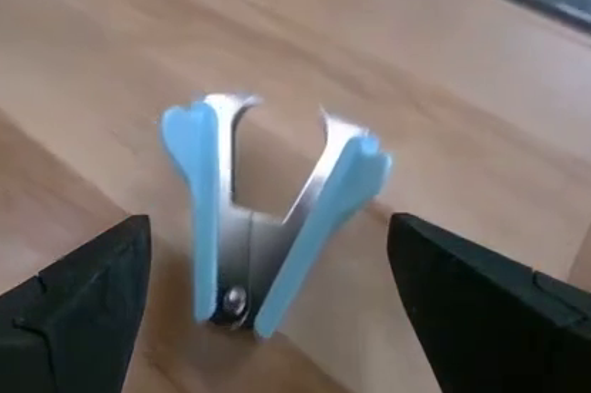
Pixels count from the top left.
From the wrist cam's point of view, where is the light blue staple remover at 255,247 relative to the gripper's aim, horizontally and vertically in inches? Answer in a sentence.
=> Relative to where the gripper currently aims, the light blue staple remover at 255,247 lies 0.2 inches to the left and 0.1 inches down.
